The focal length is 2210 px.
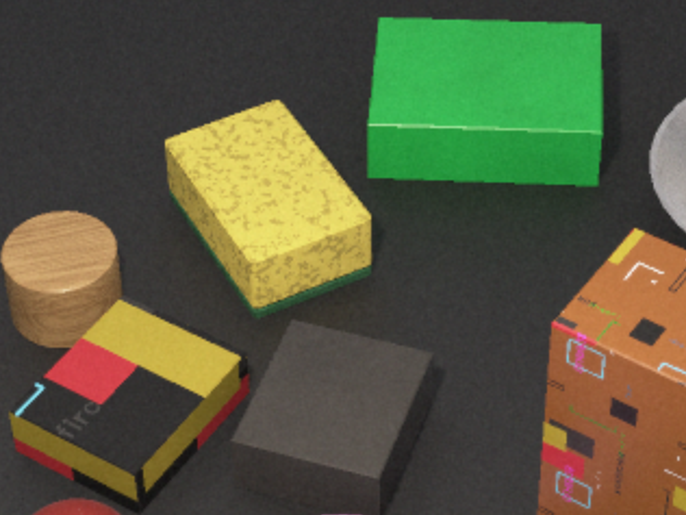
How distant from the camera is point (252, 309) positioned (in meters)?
1.048

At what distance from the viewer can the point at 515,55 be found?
3.705 feet

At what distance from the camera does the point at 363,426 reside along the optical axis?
0.960 m

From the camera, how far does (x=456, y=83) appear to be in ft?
3.657

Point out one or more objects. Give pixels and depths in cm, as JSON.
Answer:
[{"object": "sponge", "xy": [270, 207], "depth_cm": 104.8}]

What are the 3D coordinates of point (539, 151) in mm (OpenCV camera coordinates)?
(97, -52, 1098)

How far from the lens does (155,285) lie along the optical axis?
1.068m

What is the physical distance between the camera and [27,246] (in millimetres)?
1033

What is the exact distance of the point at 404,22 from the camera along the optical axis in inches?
45.27

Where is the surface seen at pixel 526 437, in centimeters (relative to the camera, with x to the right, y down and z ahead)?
(8.2, 8.1, 99.6)

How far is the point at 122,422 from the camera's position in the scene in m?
0.968

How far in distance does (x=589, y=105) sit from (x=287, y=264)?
179 millimetres
